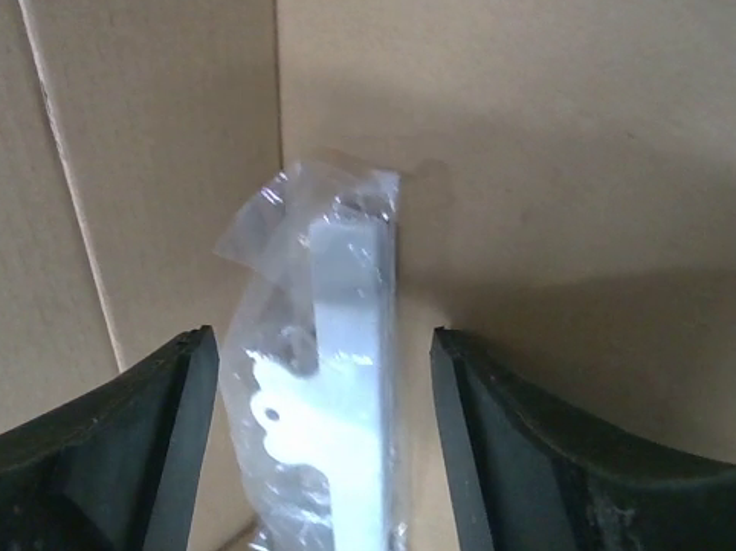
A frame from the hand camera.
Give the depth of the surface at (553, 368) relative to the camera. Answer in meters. 0.133 m.
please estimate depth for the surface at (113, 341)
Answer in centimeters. 15.3 cm.
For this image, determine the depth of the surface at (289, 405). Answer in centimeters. 17.6 cm.
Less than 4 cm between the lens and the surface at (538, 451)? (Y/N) N.
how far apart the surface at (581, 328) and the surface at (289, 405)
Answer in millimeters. 89 mm.
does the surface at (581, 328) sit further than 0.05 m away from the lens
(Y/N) Y.
